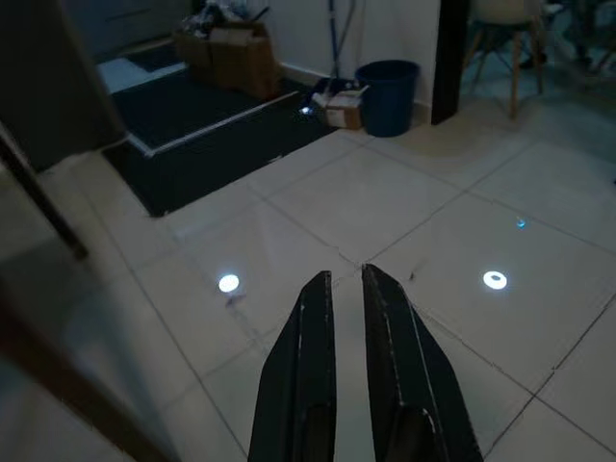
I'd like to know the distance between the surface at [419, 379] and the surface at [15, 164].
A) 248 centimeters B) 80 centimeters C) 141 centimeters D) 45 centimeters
C
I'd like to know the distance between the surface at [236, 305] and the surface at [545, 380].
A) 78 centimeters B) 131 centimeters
A
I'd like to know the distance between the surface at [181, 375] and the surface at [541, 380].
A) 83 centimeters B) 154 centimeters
A
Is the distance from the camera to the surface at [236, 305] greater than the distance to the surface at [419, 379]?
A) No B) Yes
B
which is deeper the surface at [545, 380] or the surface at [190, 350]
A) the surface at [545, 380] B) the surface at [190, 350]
B
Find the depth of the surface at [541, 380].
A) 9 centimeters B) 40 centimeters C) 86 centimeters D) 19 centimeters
C
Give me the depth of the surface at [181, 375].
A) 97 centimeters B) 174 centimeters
A
